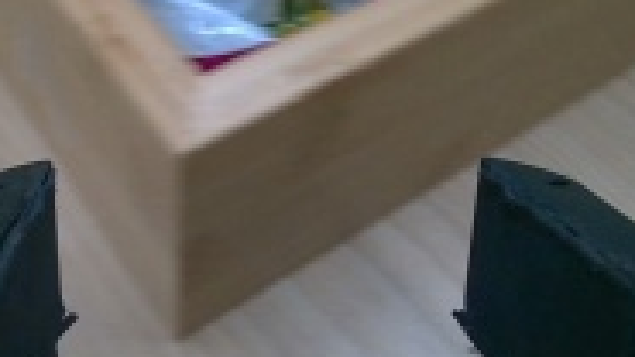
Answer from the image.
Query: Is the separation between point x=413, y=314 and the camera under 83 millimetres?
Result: No
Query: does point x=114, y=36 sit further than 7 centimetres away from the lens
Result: Yes
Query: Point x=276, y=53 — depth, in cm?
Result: The depth is 13.0 centimetres.
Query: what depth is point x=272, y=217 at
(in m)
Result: It's 0.157 metres away.
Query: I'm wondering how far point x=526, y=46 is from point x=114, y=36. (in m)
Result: 0.097 metres or so.
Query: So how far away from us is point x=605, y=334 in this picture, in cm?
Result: 7.9 centimetres or so.
